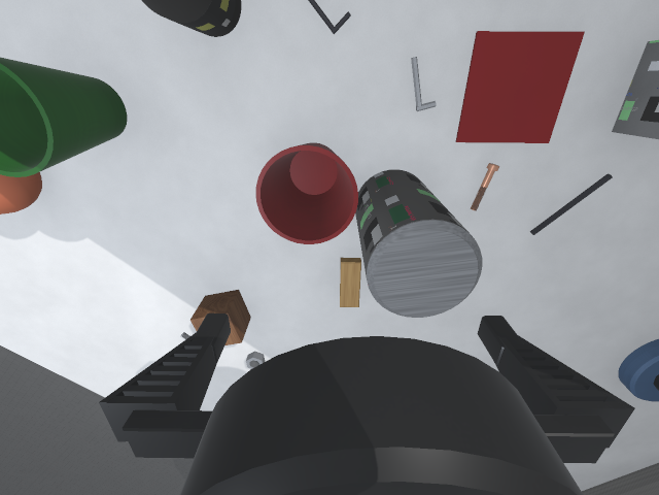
**distance from the block near x=350, y=282 to the surface at x=635, y=282?**
29.6 cm

**Find the depth of the hex key near x=417, y=88.**
23.5 cm

**Find the distance between the hex key near x=417, y=88 and the cup near x=307, y=194.**
12.1 cm

